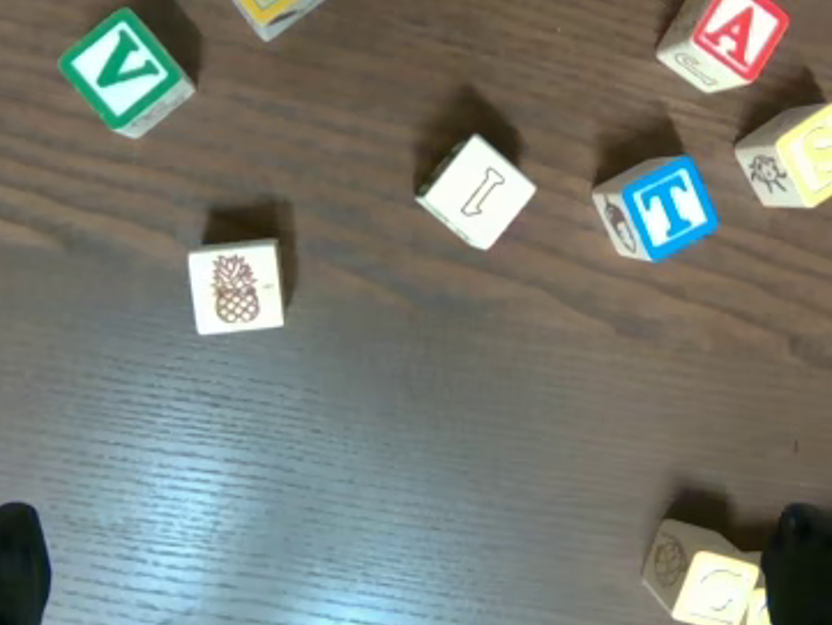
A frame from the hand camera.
Q1. Hit the yellow block at (826, 160) from its left side, as seen in the image: would it move toward the picture's middle?
A1. no

Q2. Which vertical edge of the frame is the closest one to the yellow block at (826, 160), left or right?
A2. right

Q3. Would turning the camera right swing it away from or toward the pineapple block at (238, 266)?
A3. away from

